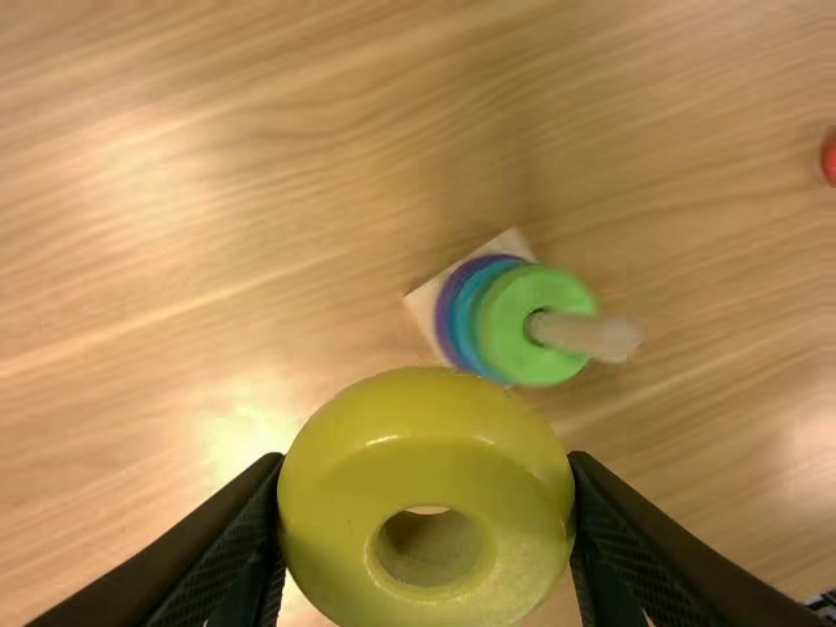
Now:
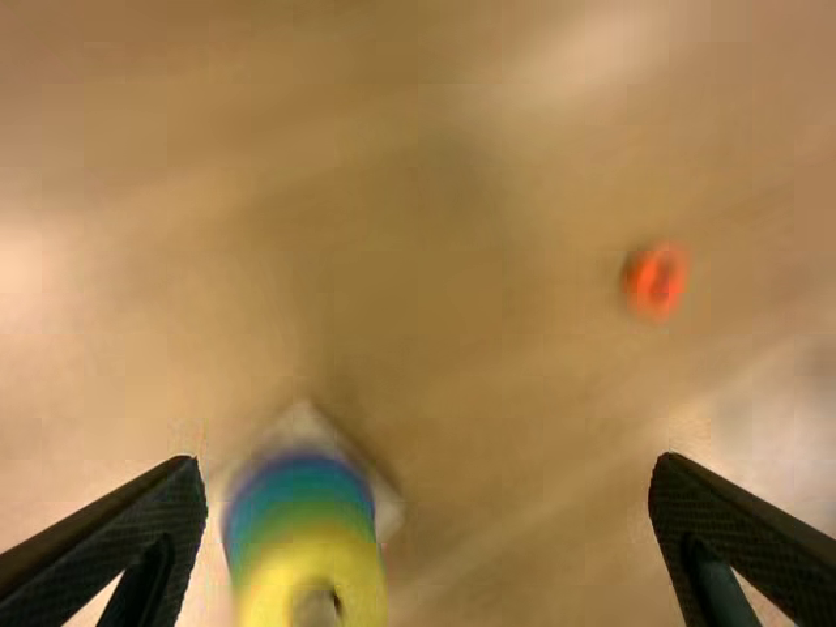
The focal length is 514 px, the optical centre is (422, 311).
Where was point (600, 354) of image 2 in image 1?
[791, 219]
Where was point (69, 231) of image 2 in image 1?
[302, 55]
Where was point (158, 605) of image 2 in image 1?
on the gripper
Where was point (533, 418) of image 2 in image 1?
[709, 274]
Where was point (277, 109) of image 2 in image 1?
out of view
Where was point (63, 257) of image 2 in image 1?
[297, 79]
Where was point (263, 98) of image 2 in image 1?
out of view
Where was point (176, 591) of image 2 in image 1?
on the gripper
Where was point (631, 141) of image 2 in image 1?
out of view
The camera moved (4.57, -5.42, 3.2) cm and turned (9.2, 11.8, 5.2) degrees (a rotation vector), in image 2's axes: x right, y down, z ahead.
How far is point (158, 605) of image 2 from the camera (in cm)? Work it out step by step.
In image 1: it moves with the camera, so can't triangulate
Depth by eye ≈ 7.1 cm
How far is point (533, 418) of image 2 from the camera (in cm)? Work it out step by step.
In image 1: (709, 274)
Lens distortion: small
Corrected for the turn = (709, 274) rotated by (-9.2, -11.8, -5.2) degrees = (582, 337)
Shift in y = 337 − 418 = -81 px
Pixels from centre = 337 − 311 = 26 px
Depth = (focal length × move down − pixels from centre × move ahead) ÷ shift = (514 × (-5.42) − 26 × 3.2) ÷ (-81) = (-2785.88 − 83.2) ÷ (-81) = -2869.08 ÷ (-81) = 35.4 cm
